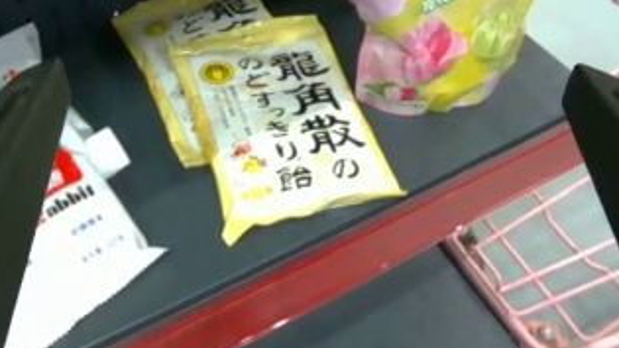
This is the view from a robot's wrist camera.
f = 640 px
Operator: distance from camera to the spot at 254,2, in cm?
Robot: 57.3 centimeters.
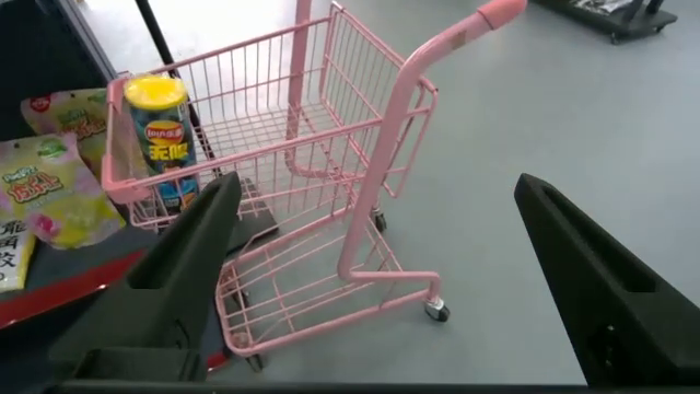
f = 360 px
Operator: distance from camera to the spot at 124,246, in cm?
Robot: 66.0 centimeters.
